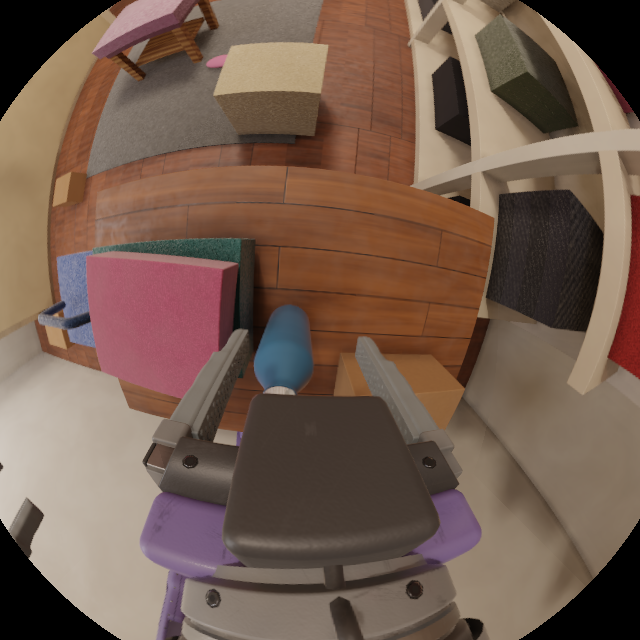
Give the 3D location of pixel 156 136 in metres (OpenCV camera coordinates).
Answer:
(-0.906, -1.017, 0.725)

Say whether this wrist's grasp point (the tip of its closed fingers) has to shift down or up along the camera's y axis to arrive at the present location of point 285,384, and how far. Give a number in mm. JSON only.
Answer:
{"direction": "down", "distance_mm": 42}

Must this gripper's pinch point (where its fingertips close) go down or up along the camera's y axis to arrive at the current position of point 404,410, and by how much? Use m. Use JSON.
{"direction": "down", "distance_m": 0.023}

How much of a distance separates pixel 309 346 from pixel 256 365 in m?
0.068

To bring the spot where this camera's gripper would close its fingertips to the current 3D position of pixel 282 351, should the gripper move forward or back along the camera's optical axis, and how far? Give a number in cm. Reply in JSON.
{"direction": "forward", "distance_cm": 6.4}

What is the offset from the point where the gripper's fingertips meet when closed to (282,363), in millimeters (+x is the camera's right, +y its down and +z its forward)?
(-25, 26, 54)

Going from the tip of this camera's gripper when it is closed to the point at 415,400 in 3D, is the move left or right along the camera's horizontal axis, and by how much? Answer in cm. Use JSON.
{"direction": "right", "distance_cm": 5.8}

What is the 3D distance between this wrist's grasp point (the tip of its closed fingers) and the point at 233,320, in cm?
15.9

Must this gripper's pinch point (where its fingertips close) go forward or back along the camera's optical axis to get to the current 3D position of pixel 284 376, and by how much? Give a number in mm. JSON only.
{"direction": "forward", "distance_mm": 45}

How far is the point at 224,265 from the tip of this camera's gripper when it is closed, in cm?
13.5

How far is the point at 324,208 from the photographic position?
1.083 feet

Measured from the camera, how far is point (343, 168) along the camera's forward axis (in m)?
0.928

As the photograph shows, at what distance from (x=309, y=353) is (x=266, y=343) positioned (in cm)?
4.9

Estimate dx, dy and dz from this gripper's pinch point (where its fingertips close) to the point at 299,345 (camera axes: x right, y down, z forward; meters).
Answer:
(-0.010, 0.010, 0.078)

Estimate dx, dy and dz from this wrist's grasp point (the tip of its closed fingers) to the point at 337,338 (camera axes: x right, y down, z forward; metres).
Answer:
(0.044, 0.016, 0.240)

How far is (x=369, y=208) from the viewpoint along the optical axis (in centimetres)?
33.4

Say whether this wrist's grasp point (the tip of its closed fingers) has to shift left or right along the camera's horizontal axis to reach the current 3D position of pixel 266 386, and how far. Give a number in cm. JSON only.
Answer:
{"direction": "left", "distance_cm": 4.0}

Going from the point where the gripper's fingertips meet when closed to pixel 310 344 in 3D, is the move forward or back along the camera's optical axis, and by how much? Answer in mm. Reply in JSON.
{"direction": "forward", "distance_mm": 117}

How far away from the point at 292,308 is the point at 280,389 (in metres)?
0.185

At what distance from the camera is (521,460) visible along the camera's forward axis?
2.531 ft
